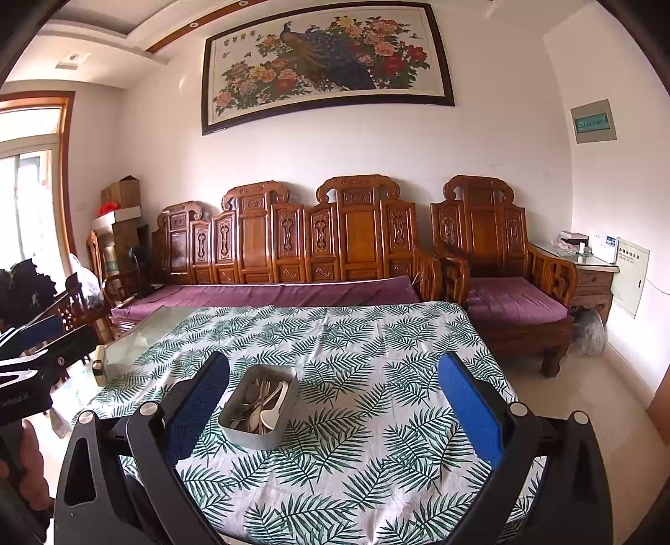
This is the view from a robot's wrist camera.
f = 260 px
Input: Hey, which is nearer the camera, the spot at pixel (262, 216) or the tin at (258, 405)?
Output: The tin at (258, 405).
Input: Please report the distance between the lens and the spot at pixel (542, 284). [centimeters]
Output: 116.8 cm.
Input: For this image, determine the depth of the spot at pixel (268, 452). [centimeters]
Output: 39.6 cm.
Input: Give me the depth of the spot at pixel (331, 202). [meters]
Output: 1.573 m.
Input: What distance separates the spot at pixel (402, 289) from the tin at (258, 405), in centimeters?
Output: 105.3 cm.
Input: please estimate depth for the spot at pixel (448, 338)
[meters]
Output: 0.708 m.
